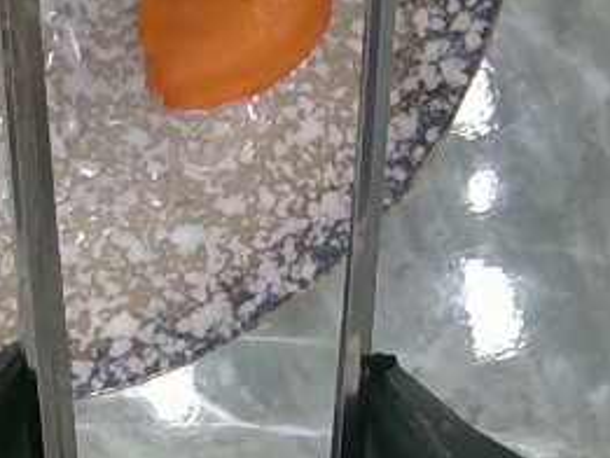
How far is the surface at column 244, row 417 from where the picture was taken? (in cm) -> roughly 28.2 cm
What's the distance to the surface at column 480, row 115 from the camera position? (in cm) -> roughly 26.7 cm
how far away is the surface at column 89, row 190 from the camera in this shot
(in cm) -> roughly 25.0 cm
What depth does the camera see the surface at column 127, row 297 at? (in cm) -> roughly 25.5 cm
